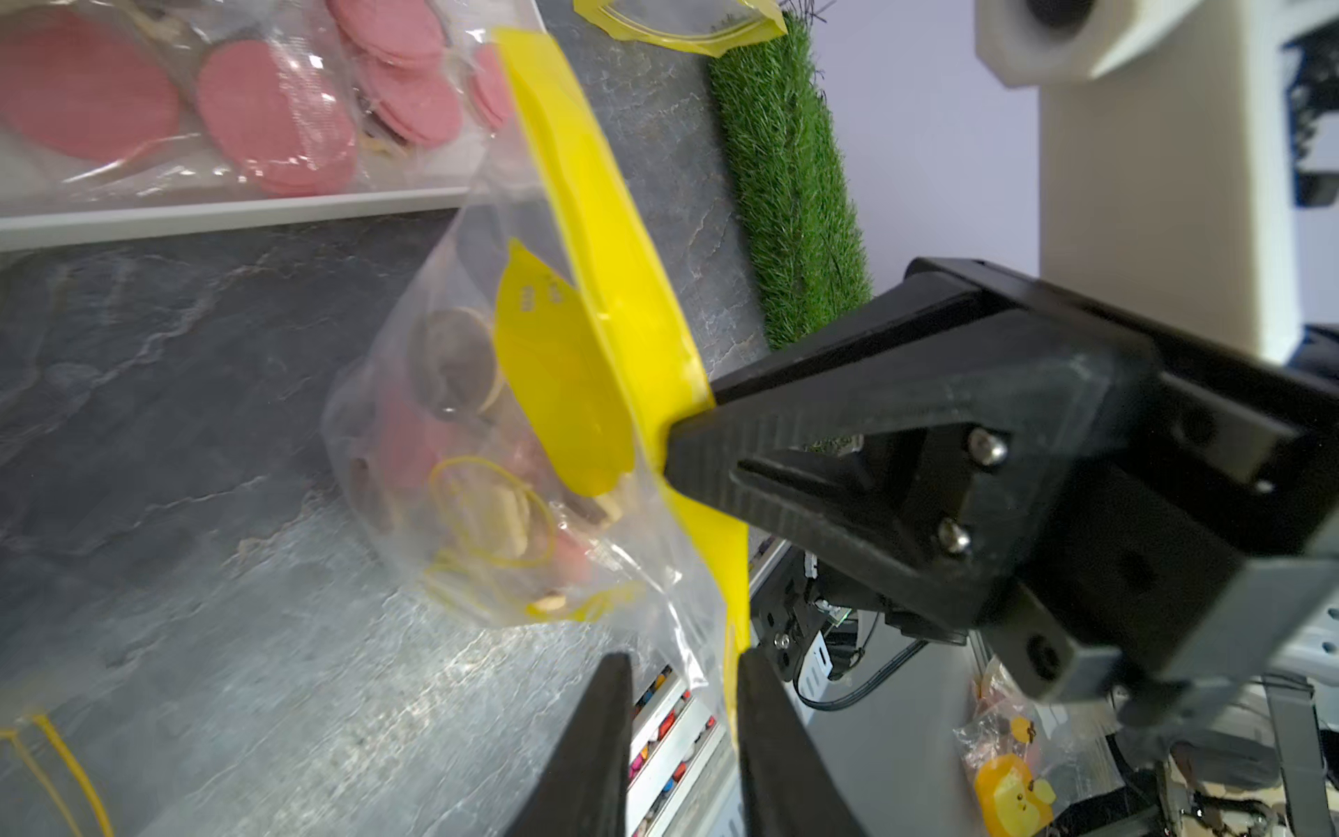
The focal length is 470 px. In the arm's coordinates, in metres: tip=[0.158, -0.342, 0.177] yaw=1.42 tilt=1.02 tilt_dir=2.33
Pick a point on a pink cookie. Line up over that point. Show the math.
Pink cookie: pixel (276, 120)
Spot straight below the gripper: (417, 612)
Error right in the image ≈ -0.079 m
Error up in the image ≈ 0.162 m
Image right, in the arm's axes = (cos(yaw), sin(yaw)) = (cos(1.42), sin(1.42)) = (0.150, 0.989)
Image up, in the arm's axes = (-sin(yaw), cos(yaw)) = (-0.989, 0.150)
Move = error right × image right + error up × image up = -0.079 × (0.150, 0.989) + 0.162 × (-0.989, 0.150) = (-0.172, -0.054) m
Target = tip + move = (0.158, -0.342) + (-0.172, -0.054) = (-0.014, -0.396) m
Length of the move = √((-0.172)² + (-0.054)²) = 0.180 m
Lined up before the move (within 0.02 m)? 0.180 ≥ 0.02, so no
